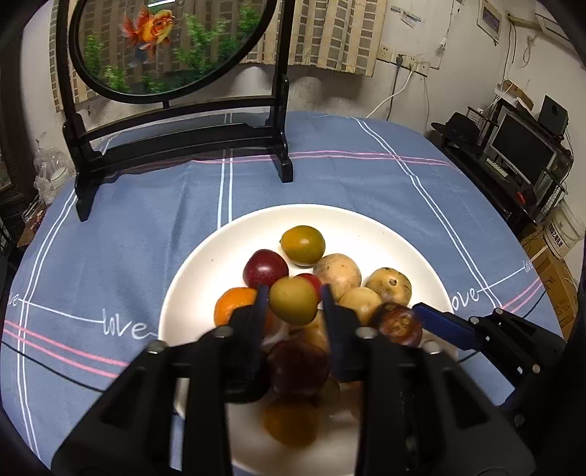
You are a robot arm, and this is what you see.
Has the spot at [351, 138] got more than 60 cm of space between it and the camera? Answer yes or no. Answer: no
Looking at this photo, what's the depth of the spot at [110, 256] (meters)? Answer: 0.198 m from the camera.
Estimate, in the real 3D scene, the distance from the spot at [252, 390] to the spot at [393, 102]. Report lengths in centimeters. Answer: They're about 122.7 cm apart.
